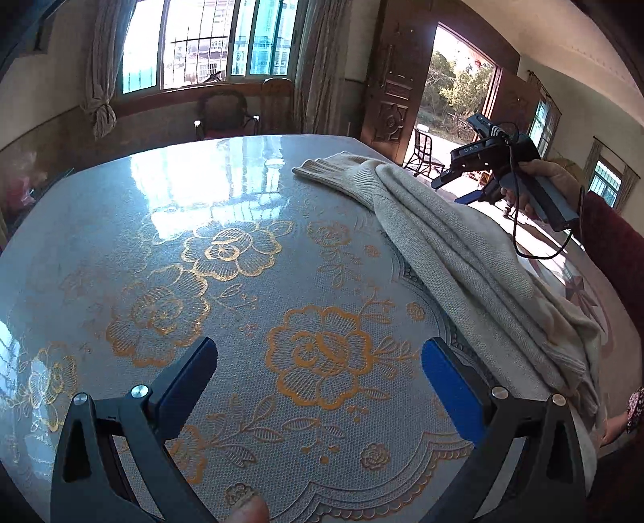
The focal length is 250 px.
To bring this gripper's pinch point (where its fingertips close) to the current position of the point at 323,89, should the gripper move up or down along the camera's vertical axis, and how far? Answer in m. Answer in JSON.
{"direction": "up", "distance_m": 1.821}

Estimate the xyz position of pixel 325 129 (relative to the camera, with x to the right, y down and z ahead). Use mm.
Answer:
(88, -1460, 2318)

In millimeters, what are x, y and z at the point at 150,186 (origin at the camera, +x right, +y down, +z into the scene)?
(-347, -170, 411)

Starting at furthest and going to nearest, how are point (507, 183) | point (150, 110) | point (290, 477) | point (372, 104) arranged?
point (372, 104) > point (150, 110) > point (507, 183) > point (290, 477)

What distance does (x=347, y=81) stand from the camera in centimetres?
203.6

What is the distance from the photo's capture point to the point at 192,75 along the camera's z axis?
68.51 inches

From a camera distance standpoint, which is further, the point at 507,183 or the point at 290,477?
the point at 507,183

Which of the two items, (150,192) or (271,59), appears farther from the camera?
(271,59)

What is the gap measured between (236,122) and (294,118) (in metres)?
0.623

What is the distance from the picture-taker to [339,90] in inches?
80.08

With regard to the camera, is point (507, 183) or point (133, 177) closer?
point (507, 183)

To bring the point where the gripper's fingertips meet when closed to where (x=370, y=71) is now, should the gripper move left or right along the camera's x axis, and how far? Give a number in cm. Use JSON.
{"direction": "right", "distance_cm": 58.0}

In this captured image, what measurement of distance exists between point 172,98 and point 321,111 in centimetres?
152.2

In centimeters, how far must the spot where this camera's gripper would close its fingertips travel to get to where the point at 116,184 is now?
59.7

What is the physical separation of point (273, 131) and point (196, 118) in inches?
32.40

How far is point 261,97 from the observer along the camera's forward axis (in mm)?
1988

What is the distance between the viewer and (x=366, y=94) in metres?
2.226

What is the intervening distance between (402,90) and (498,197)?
2.815 metres

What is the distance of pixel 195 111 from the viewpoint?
182.2cm

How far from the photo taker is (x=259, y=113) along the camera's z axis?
6.903ft

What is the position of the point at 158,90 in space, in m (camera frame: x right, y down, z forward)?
(-1.652, -1.857, 1.677)

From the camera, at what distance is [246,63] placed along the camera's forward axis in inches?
74.11

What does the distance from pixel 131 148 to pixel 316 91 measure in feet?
6.402

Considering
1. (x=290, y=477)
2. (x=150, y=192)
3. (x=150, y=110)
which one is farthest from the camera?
(x=150, y=110)

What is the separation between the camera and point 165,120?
174.0 centimetres

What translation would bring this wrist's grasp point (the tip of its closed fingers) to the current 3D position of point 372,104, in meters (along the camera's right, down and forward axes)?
(0.608, -1.831, 2.111)

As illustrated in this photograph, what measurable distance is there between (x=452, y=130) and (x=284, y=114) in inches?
106.75
